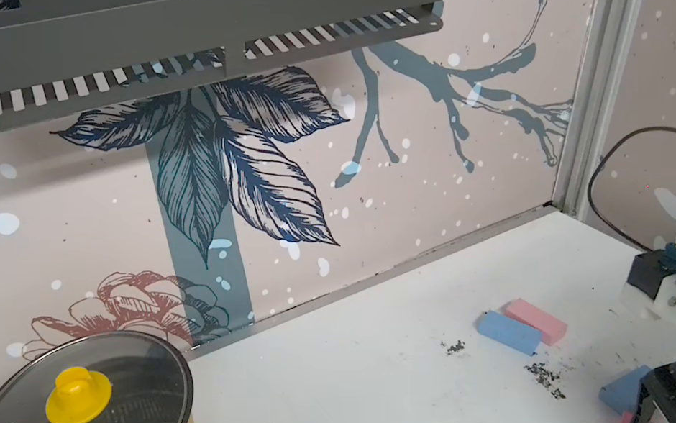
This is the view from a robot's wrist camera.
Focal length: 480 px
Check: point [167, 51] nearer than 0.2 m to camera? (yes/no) no
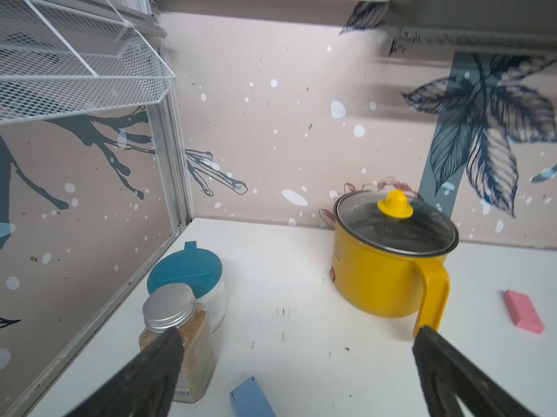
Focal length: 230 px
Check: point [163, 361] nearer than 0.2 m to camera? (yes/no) yes
